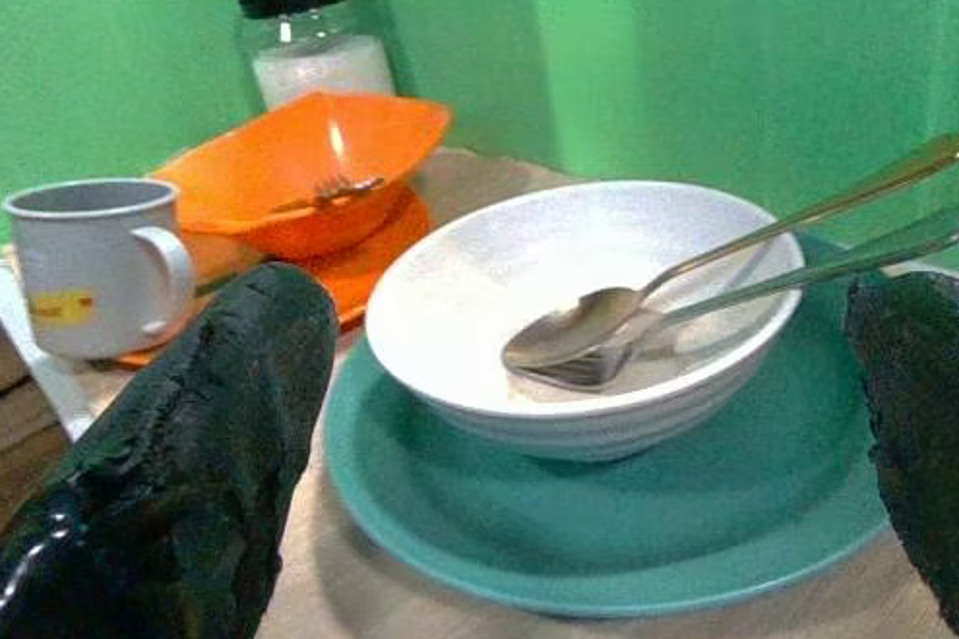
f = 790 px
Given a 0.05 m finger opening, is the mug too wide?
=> Yes
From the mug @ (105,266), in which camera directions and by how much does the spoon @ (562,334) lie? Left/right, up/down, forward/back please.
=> Right by 0.219 m; down by 0.025 m; back by 0.065 m
